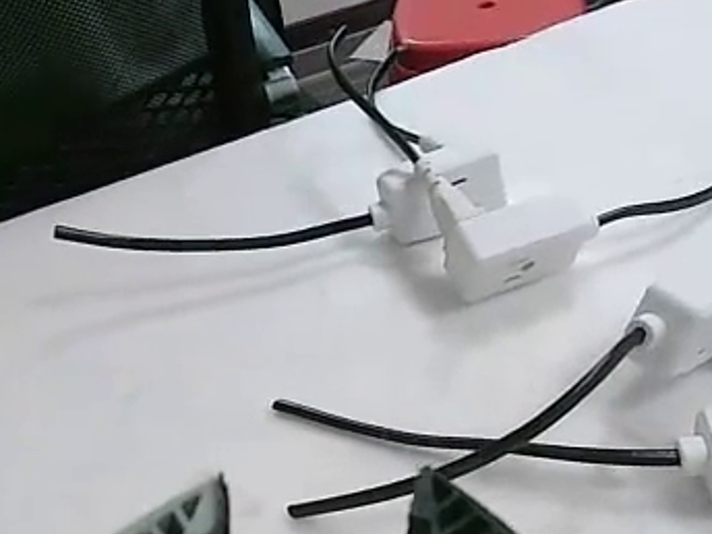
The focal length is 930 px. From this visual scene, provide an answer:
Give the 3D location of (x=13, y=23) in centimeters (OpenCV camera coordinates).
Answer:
(-23.4, -16.6, 63.8)

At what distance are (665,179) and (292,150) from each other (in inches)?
6.87

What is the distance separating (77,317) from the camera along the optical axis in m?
0.38

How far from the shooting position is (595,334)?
0.33 m

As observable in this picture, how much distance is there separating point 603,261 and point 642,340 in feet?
0.29

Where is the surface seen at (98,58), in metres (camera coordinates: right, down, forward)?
(-0.189, -0.152, 0.685)

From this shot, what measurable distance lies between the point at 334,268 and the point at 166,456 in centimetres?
11.4

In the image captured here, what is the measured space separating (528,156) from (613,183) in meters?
0.04

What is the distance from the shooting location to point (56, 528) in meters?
0.29

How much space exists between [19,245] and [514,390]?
0.25m

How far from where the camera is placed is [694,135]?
43.1cm

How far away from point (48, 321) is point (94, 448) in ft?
0.28

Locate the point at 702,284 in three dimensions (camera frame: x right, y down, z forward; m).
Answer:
(0.106, 0.006, 0.297)

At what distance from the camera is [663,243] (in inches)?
14.62

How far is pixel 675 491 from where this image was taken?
0.900 ft

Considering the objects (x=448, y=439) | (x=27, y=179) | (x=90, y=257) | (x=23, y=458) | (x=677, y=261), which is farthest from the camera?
(x=27, y=179)

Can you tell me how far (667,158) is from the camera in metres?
0.42

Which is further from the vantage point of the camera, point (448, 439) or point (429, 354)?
point (429, 354)

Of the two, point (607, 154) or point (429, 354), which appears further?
point (607, 154)

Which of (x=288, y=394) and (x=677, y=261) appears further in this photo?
(x=677, y=261)

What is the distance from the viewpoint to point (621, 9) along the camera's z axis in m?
0.55

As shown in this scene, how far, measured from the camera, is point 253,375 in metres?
0.34

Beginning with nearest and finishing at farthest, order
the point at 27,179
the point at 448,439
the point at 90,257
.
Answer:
1. the point at 448,439
2. the point at 90,257
3. the point at 27,179
